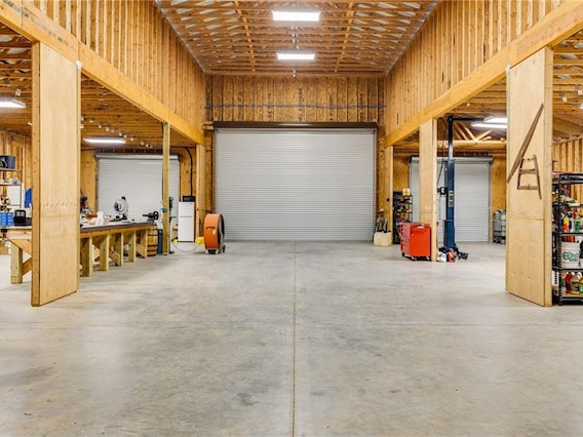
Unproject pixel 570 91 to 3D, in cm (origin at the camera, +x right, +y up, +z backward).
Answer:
(691, 314, -1056)

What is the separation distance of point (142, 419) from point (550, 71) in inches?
250

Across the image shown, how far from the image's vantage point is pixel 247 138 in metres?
17.0

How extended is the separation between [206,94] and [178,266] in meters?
9.38

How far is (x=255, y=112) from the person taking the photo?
56.0ft

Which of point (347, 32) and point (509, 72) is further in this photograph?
point (347, 32)

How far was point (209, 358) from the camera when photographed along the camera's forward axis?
3.67 meters

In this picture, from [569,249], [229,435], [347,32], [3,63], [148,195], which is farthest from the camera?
[148,195]

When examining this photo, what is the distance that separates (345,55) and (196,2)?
224 inches

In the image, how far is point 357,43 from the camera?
44.5 ft

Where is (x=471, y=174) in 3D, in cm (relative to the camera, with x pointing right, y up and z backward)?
(766, 185, -1815)

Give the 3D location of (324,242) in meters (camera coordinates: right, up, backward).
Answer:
(1.29, -0.93, -16.57)

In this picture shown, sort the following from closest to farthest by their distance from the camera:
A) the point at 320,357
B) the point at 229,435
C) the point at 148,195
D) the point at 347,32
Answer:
the point at 229,435, the point at 320,357, the point at 347,32, the point at 148,195

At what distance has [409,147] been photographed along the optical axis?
17.1 metres

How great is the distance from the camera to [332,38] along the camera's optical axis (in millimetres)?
13176

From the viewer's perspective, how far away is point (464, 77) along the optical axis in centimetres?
885

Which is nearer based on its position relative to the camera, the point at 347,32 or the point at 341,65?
the point at 347,32

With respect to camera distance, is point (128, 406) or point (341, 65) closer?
point (128, 406)

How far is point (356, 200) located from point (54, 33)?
41.3 feet

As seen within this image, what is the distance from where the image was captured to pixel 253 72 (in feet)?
54.2

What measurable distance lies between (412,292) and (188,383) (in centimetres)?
439

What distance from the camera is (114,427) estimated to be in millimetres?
2492

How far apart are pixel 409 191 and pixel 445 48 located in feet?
21.6
